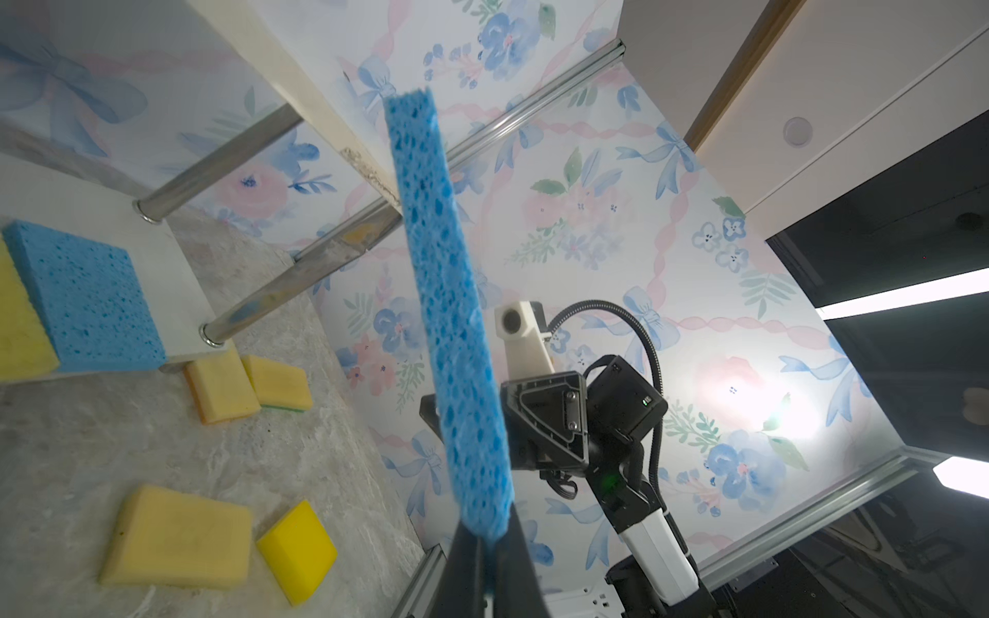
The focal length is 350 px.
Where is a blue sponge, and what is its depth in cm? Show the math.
Location: (455, 346)
Opposite edges: (413, 92), (493, 542)
Size in the image = √((493 - 413)² + (542 - 92)²) = 457 px
Physical size ≈ 10.1 cm
Depth = focal length × physical size / size in the image = 350 × 10.1 / 457 = 7.7 cm
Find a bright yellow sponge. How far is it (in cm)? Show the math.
Location: (296, 548)
Opposite edges: (280, 520), (319, 585)
Size in the image = √((319 - 280)² + (585 - 520)²) = 76 px
Physical size ≈ 8.7 cm
Depth = focal length × physical size / size in the image = 350 × 8.7 / 76 = 40.1 cm
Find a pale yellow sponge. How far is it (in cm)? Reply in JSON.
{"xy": [180, 542], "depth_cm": 31.4}
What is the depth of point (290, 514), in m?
0.431
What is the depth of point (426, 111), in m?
0.086
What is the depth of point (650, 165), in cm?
81.3
